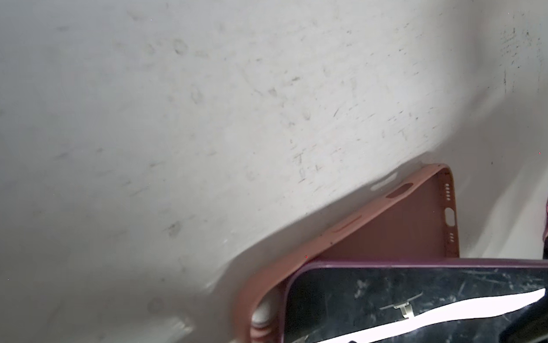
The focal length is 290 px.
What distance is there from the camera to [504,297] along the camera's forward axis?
0.115 metres

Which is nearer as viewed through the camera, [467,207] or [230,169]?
[230,169]

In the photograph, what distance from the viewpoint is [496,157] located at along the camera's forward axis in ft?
0.743

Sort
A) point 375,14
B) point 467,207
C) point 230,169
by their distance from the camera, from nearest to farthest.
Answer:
point 230,169 < point 375,14 < point 467,207

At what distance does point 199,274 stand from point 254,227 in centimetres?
2.3

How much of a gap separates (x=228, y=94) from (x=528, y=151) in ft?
1.080

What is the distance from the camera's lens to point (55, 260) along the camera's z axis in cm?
7.6

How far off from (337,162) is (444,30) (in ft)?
0.374

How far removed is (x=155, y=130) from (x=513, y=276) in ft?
0.494

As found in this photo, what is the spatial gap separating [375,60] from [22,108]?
12.4 cm

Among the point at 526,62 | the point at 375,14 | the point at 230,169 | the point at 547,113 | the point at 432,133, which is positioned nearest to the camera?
the point at 230,169

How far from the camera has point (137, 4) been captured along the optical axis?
8.3cm

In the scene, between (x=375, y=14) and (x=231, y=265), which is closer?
(x=231, y=265)

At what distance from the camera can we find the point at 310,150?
11.5 centimetres

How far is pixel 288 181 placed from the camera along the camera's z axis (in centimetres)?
11.1

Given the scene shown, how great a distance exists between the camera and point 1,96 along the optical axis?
0.230 ft

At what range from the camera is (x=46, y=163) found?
0.244 ft

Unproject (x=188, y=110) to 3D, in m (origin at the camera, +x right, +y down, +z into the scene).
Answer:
(-0.024, -0.016, 0.090)

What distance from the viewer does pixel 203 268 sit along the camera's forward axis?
96mm

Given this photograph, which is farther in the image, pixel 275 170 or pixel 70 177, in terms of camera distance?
pixel 275 170

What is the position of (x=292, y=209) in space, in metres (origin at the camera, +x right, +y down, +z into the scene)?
(0.008, 0.014, 0.113)

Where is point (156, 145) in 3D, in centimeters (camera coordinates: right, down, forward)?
(-3.2, -0.6, 8.6)
